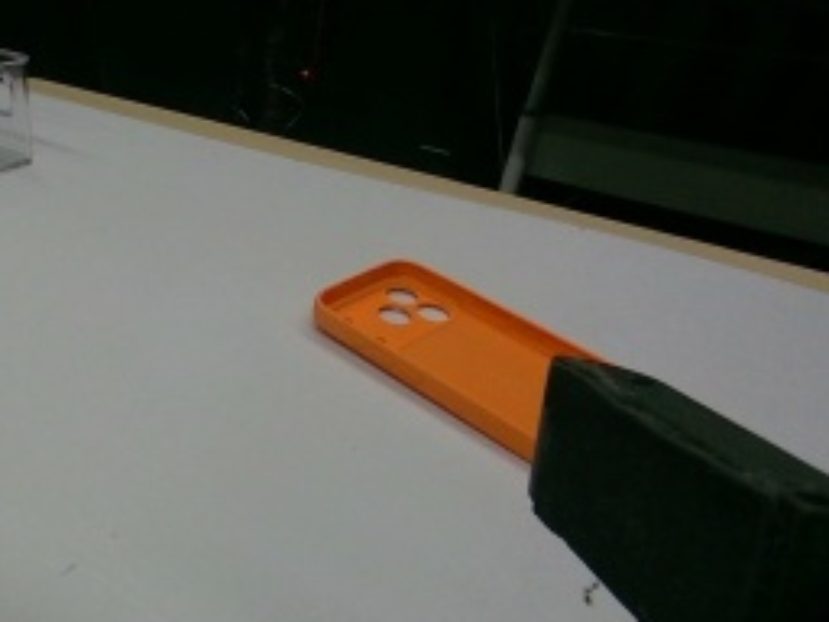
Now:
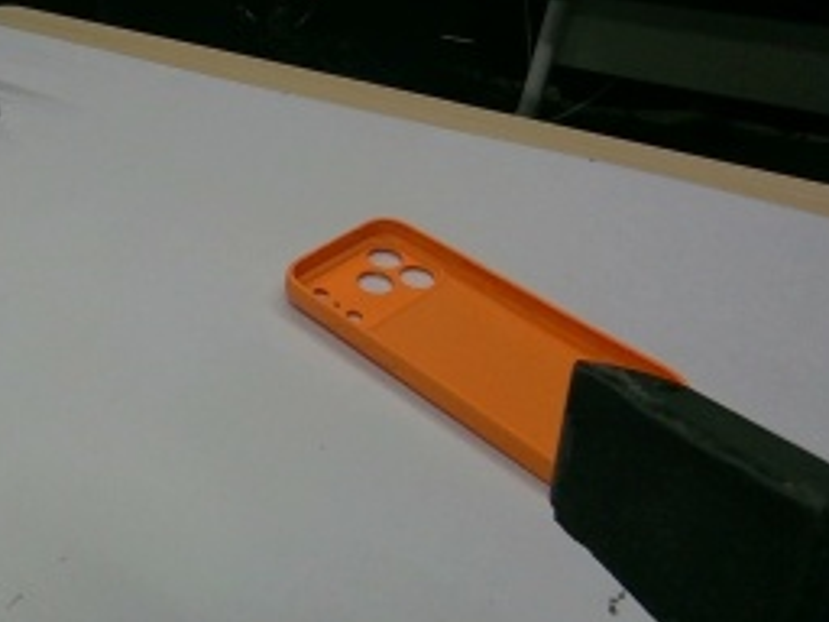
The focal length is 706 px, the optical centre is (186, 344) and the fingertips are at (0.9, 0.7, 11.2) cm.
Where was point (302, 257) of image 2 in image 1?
[330, 286]
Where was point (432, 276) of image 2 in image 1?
[446, 313]
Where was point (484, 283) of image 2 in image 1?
[496, 318]
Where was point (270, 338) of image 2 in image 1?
[296, 357]
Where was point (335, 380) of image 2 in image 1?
[363, 394]
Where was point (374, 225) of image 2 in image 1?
[392, 265]
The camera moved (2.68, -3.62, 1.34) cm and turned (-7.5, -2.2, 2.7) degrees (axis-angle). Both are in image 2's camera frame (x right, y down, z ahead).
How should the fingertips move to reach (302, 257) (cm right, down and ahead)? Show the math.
In image 1: (330, 286)
Lens distortion: small
With the camera's turn undone = (330, 286) rotated by (7.5, 2.2, -2.7) degrees = (357, 183)
Parallax in y = 183 - 257 = -74 px
Pixels from centre = 183 - 344 = -161 px
Depth = (focal length · move down - pixels from centre · move ahead) / parallax = (706 · (-3.62) - (-161) · 1.34) / (-74) = (-2555.72 - (-215.74)) / (-74) = -2339.98 / (-74) = 31.6 cm
Right of the camera = (x - centre x) · depth / focal length = (302 - 186) · 31.6 / 706 = 5.2 cm
Down from the camera = (y - centre y) · depth / focal length = (257 - 344) · 31.6 / 706 = -3.9 cm
From the fingertips = (right, down, depth) - fingertips = (5.2, -3.9, 31.6) - (0.9, 0.7, 11.2) = (4.3, -4.6, 20.4) cm
Between the fingers? no
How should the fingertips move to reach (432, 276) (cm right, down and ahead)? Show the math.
In image 1: (446, 313)
Lens distortion: small
With the camera's turn undone = (446, 313) rotated by (7.5, 2.2, -2.7) degrees = (478, 205)
Parallax in y = 205 - 276 = -71 px
Pixels from centre = 205 - 344 = -139 px
Depth = (focal length · move down - pixels from centre · move ahead) / parallax = (706 · (-3.62) - (-139) · 1.34) / (-71) = (-2555.72 - (-186.26)) / (-71) = -2369.46 / (-71) = 33.4 cm
Right of the camera = (x - centre x) · depth / focal length = (432 - 186) · 33.4 / 706 = 11.6 cm
Down from the camera = (y - centre y) · depth / focal length = (276 - 344) · 33.4 / 706 = -3.2 cm
From the fingertips = (right, down, depth) - fingertips = (11.6, -3.2, 33.4) - (0.9, 0.7, 11.2) = (10.7, -3.9, 22.2) cm
Between the fingers? no
